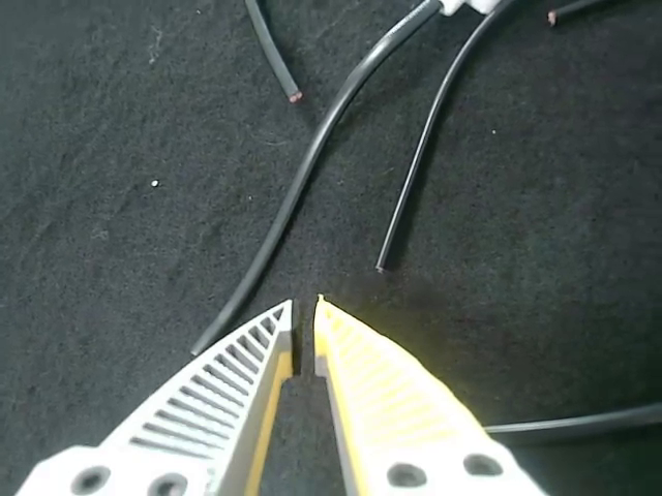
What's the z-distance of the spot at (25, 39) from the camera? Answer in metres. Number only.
0.181
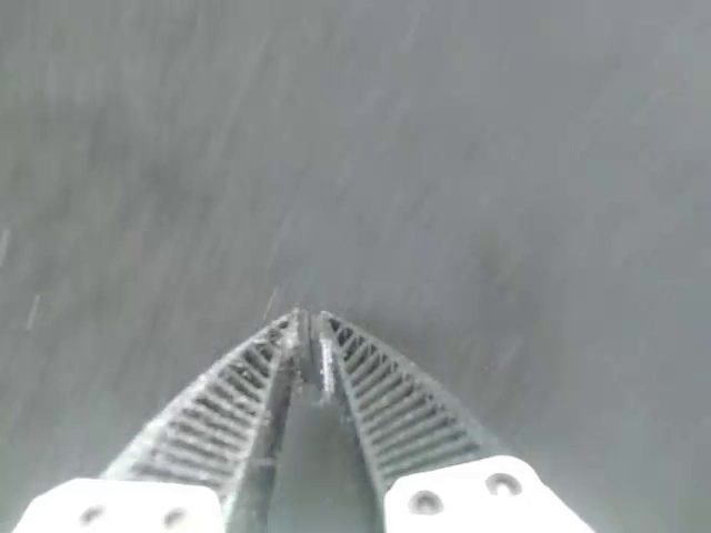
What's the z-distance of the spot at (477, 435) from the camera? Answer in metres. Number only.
0.089
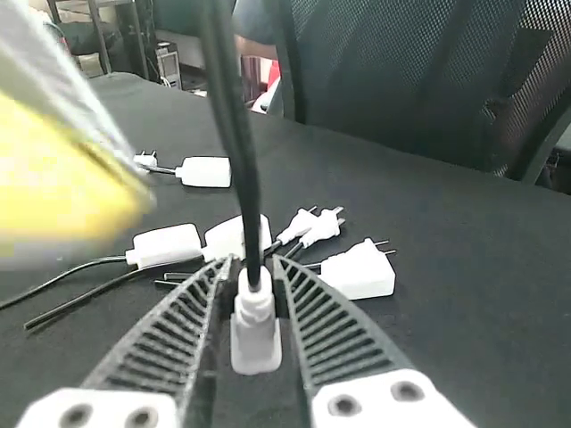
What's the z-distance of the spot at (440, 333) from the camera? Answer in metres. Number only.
0.262
